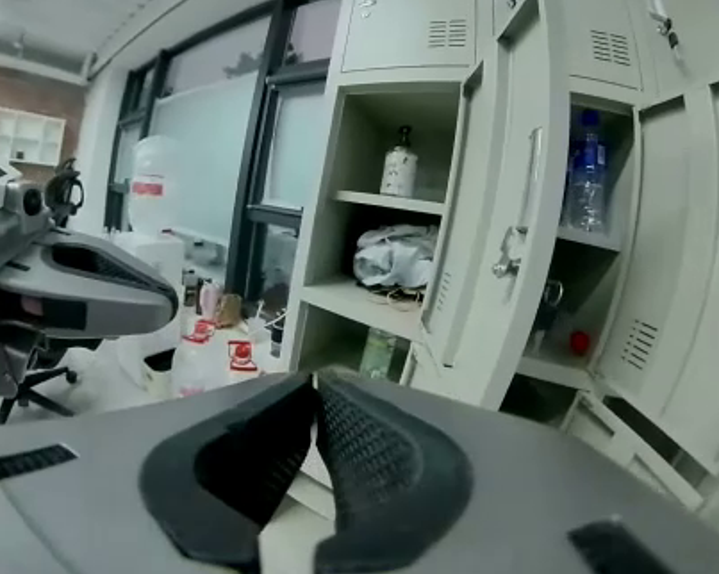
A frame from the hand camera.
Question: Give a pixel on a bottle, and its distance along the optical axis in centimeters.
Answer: (402, 164), 55 centimetres

